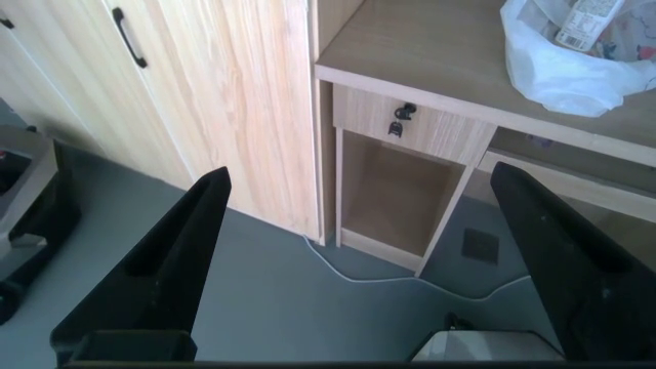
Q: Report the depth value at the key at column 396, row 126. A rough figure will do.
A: 611 millimetres
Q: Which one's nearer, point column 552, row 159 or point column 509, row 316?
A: point column 552, row 159
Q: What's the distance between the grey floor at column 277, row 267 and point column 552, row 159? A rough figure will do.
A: 803 millimetres
